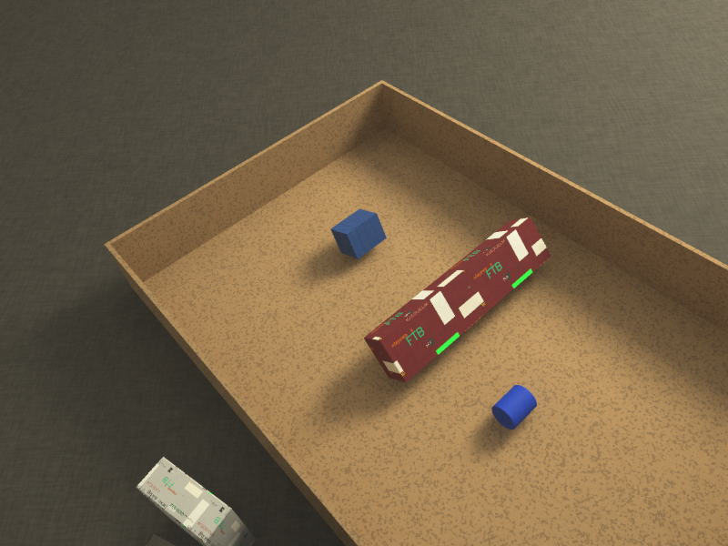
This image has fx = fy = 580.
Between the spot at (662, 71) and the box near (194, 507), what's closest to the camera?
The box near (194, 507) sits closer.
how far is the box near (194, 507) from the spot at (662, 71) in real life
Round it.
That's roughly 33 in.
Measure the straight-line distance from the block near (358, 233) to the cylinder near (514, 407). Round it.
The distance is about 10 in.
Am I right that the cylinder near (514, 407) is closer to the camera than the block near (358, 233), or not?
Yes
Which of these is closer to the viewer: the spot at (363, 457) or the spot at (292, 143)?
The spot at (363, 457) is nearer the lens.
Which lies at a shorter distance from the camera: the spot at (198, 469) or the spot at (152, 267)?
Should be the spot at (198, 469).
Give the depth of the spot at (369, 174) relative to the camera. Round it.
I'd say 30 in.
